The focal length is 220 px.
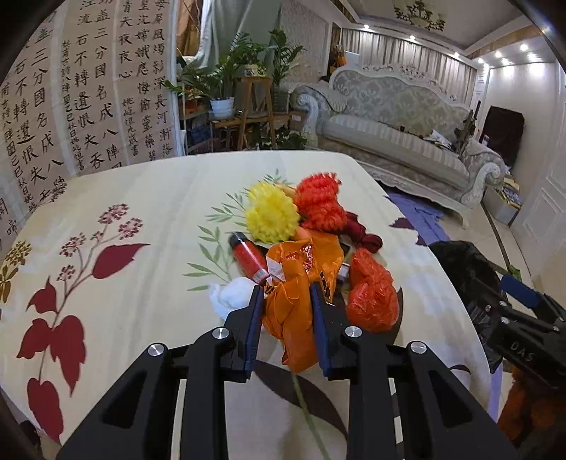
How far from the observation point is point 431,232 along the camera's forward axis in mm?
1274

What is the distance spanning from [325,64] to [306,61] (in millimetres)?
877

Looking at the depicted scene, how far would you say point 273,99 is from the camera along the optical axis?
123.8 centimetres

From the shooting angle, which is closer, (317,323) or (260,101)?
(317,323)

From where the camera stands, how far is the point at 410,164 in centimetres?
137.2

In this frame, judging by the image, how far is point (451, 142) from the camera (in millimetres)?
1492

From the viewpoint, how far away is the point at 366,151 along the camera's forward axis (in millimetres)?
1515

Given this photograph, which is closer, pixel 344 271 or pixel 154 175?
pixel 344 271

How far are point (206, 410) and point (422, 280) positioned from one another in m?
0.245

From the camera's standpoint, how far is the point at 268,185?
9.10 inches

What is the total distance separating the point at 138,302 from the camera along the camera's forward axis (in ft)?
0.545

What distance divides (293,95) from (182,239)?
1.756 m

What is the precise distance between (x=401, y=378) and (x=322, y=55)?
16.750 ft

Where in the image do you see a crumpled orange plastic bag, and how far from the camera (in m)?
[297,283], 0.110 m

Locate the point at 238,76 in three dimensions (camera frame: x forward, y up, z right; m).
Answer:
(1.076, 1.028, -0.305)

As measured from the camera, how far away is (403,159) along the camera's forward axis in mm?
1373

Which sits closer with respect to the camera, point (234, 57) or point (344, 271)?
point (344, 271)

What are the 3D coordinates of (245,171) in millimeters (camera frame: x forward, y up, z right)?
(366, 118, -72)
